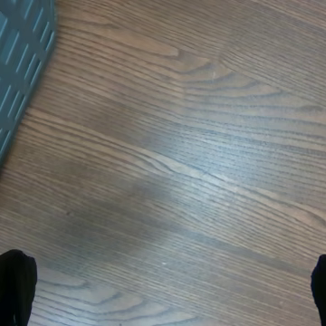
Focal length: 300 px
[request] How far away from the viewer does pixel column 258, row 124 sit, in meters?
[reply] 0.347 m
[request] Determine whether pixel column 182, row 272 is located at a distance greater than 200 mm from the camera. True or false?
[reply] true
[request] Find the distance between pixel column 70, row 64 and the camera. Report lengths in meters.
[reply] 0.334 m
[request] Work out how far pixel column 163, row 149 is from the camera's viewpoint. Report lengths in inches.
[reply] 13.3 in
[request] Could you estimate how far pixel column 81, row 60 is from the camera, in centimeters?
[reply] 33.5 cm
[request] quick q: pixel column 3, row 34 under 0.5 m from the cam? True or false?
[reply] true
